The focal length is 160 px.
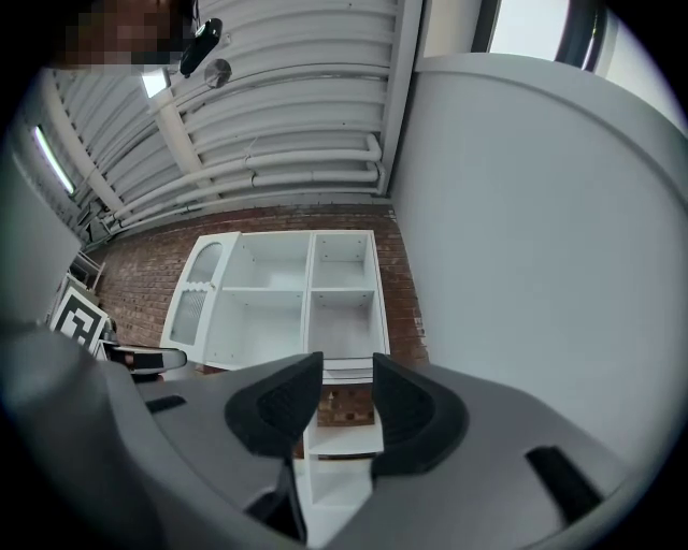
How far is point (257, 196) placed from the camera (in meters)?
1.21

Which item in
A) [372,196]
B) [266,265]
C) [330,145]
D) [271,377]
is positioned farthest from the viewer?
[372,196]

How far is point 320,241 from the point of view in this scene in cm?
82.2

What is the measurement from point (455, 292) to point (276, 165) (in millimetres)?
1470

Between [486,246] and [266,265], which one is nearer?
[486,246]

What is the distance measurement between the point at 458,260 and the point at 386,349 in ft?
1.54

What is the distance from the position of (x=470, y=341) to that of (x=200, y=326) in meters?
1.08

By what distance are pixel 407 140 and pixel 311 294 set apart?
1.24 m

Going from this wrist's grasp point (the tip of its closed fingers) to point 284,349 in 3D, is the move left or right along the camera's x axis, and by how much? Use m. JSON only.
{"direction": "left", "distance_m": 0.306}

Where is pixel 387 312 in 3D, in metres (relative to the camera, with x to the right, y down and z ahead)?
(0.233, 0.211, 0.931)

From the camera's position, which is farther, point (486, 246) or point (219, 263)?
point (219, 263)

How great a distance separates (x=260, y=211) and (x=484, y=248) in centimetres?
160.4

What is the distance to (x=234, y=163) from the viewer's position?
0.93m

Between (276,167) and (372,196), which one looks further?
(372,196)

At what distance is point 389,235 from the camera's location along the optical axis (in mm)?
1206

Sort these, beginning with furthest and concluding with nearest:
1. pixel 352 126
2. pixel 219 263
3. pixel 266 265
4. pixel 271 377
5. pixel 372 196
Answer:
pixel 372 196, pixel 352 126, pixel 266 265, pixel 219 263, pixel 271 377

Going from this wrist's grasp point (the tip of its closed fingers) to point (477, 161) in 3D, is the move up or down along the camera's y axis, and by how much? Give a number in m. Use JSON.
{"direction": "up", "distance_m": 0.469}

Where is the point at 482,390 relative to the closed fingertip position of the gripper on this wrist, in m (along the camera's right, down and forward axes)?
(0.057, -0.010, -0.064)

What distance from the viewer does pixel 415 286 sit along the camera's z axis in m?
1.01

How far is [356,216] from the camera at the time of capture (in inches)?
50.93

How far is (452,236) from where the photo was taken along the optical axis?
642 mm

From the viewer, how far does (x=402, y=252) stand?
1132mm

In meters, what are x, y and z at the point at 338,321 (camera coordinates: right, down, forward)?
(-0.050, 0.233, 0.813)

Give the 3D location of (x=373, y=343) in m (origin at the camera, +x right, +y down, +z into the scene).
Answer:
(0.110, 0.289, 0.666)

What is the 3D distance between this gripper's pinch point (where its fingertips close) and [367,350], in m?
0.72

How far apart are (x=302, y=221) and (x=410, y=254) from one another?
86.4cm

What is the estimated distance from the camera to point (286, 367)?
0.07 metres
